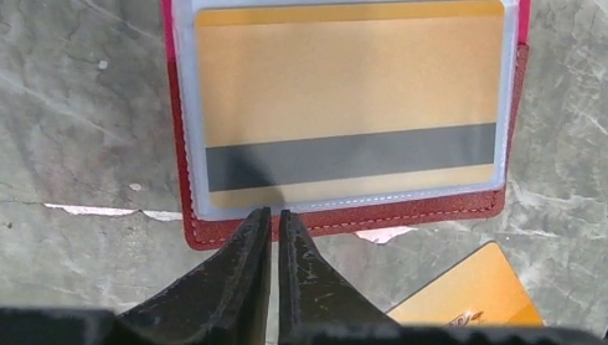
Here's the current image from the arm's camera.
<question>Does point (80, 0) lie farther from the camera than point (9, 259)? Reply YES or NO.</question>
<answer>NO</answer>
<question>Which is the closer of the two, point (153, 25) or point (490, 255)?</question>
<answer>Point (153, 25)</answer>
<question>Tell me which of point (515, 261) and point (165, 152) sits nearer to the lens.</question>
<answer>Point (165, 152)</answer>
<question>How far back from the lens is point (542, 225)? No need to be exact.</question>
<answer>Roughly 8 in</answer>
